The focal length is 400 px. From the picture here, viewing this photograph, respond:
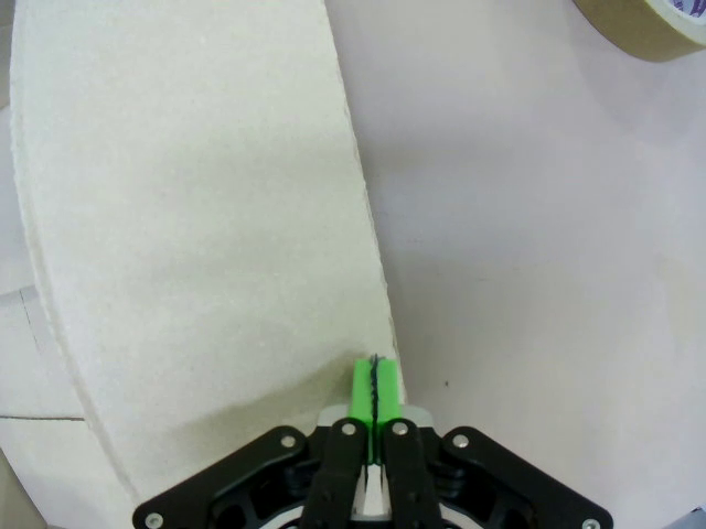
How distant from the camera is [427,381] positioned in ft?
0.669

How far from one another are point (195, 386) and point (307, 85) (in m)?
0.118

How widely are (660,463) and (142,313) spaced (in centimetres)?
35.7

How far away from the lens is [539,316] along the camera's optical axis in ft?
0.644

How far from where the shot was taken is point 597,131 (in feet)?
0.580

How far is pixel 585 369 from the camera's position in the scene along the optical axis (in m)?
0.202

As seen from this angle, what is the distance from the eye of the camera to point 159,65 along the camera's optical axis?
11.1 centimetres

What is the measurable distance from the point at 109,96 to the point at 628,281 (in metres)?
0.265

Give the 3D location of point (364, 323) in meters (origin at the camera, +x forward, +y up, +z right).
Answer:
(0.156, -0.020, 0.004)

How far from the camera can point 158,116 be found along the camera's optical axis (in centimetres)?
11.3

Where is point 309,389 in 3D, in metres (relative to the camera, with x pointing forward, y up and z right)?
(0.147, -0.045, -0.017)

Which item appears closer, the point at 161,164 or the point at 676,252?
the point at 161,164

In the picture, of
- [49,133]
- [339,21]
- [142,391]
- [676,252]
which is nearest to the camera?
[49,133]

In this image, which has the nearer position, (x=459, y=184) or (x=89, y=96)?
(x=89, y=96)

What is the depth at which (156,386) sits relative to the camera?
122mm

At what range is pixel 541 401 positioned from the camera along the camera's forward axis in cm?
20.6

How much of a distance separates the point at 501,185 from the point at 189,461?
186 mm

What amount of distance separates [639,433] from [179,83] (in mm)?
333

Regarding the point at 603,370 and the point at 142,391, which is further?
the point at 603,370

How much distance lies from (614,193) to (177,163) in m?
0.214

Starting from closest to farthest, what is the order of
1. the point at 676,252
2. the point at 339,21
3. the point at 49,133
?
the point at 49,133 → the point at 339,21 → the point at 676,252

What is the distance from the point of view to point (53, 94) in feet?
0.310

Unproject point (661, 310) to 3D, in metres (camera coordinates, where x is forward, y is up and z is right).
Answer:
(0.195, -0.023, 0.194)
